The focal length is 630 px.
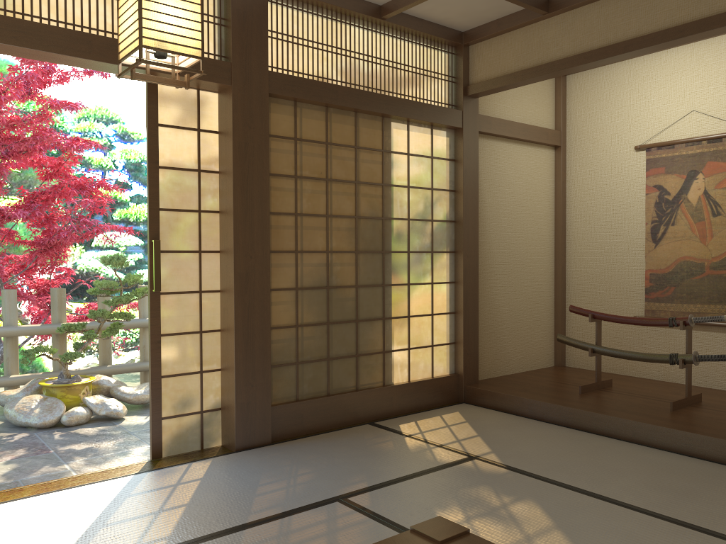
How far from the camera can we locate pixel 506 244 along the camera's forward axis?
5.55 meters

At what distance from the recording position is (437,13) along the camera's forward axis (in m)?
4.68

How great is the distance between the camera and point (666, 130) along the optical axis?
5.22m

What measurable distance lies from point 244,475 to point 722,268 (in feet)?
12.8

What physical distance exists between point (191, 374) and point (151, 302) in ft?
1.69

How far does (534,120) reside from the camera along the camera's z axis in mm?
5770

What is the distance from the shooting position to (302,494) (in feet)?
10.3

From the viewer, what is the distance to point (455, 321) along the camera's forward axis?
17.0ft

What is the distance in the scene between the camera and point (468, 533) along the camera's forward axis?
1.91 meters

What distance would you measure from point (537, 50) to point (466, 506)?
10.7 feet

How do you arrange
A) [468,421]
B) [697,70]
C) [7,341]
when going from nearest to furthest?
[468,421] < [697,70] < [7,341]

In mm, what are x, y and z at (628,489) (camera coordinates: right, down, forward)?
(1340, 1101, 3174)

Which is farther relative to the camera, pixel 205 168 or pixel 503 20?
pixel 503 20

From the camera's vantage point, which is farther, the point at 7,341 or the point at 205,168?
the point at 7,341

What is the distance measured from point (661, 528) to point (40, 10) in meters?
3.86

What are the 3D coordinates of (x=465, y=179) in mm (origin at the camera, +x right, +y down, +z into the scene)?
(830, -750, 5094)

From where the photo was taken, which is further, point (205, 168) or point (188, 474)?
point (205, 168)

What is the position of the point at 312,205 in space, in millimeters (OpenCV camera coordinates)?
(-345, -456, 4278)

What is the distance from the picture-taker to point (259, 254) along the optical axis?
3.93 m

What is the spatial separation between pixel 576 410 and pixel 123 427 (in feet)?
10.9

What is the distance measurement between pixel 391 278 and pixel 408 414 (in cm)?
103

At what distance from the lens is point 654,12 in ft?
12.8

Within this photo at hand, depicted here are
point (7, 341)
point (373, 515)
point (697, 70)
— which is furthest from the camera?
point (7, 341)
